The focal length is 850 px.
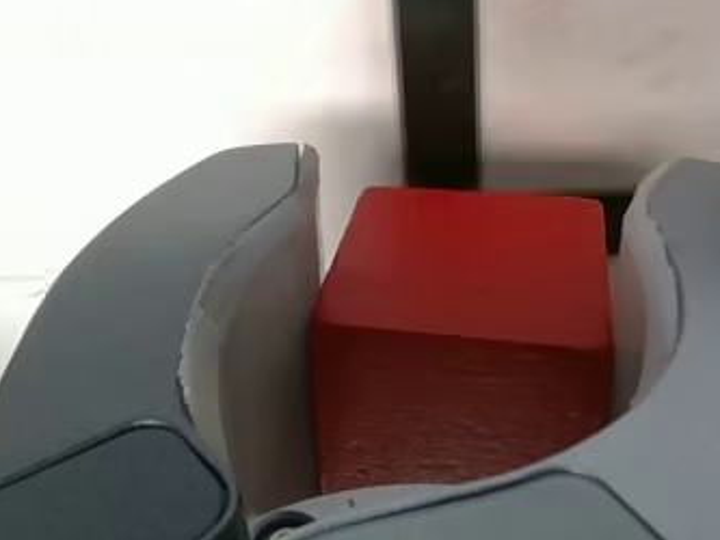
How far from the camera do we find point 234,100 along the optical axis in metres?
0.19

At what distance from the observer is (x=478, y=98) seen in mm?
188

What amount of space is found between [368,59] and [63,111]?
0.246 feet

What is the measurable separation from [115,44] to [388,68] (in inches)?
2.47

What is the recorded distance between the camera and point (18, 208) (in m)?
0.21

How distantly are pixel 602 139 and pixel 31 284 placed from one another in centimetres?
15.2

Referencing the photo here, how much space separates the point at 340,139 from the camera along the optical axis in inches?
7.72

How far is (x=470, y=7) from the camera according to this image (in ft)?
0.58

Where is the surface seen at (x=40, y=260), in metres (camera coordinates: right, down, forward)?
(-0.086, -0.003, 0.222)

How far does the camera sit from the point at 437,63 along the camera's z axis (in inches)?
7.26

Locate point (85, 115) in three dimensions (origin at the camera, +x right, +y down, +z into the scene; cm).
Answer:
(-6.6, -3.7, 19.9)

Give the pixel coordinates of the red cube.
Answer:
[461,331]

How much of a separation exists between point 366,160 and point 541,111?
0.04m

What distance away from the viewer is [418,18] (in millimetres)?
180

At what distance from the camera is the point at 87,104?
197 millimetres
